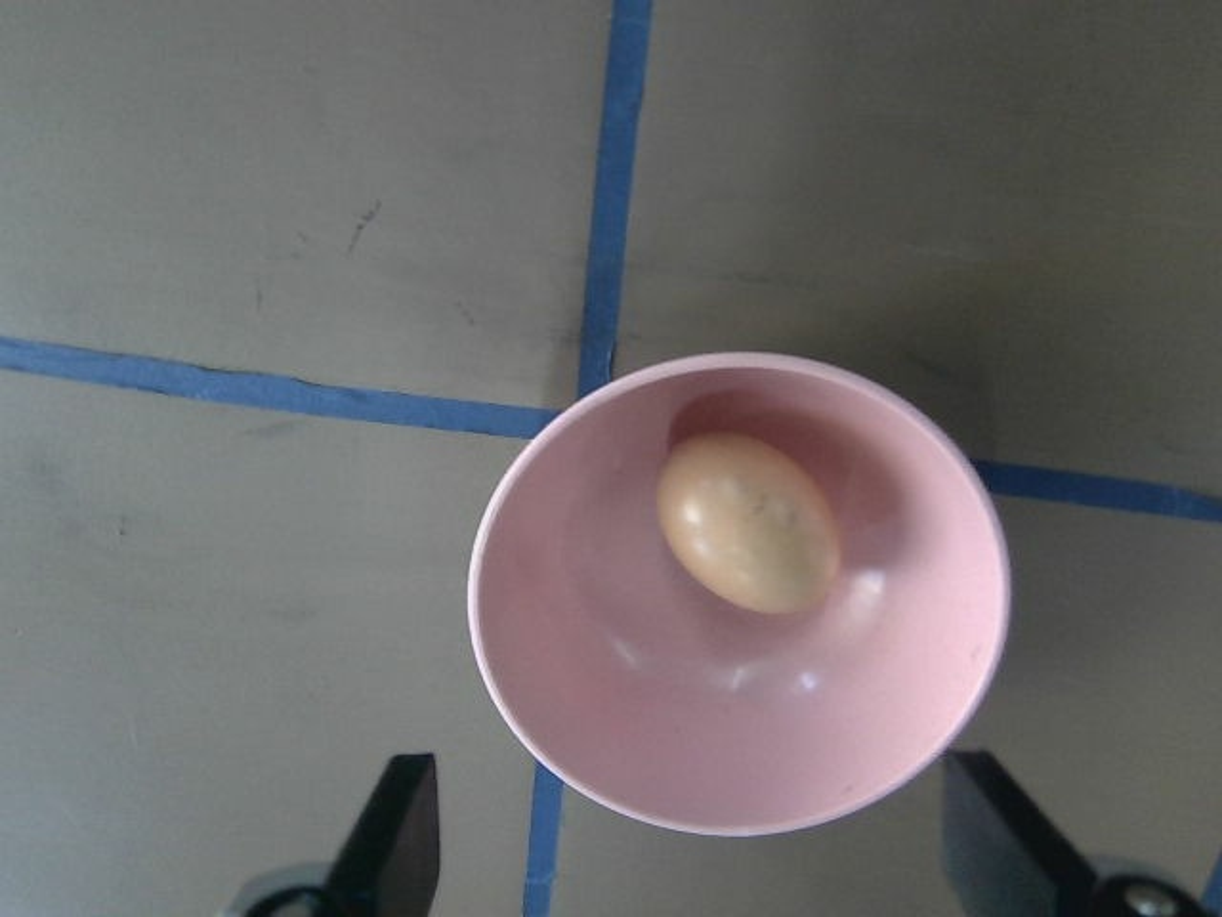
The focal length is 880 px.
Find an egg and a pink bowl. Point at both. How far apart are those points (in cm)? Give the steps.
Egg: pixel (749, 520), depth ≈ 23.9 cm
Pink bowl: pixel (629, 726), depth ≈ 26.0 cm
Gap in the image plane ≈ 7.0 cm
Depth gap = 26.0 − 23.9 = 2.1 cm
Straight-line distance = √(gap in the image plane² + depth gap²) = √(7.0² + 2.1²) = 7.3 cm
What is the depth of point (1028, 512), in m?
0.275
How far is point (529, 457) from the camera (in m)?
0.211
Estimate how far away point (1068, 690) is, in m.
0.294
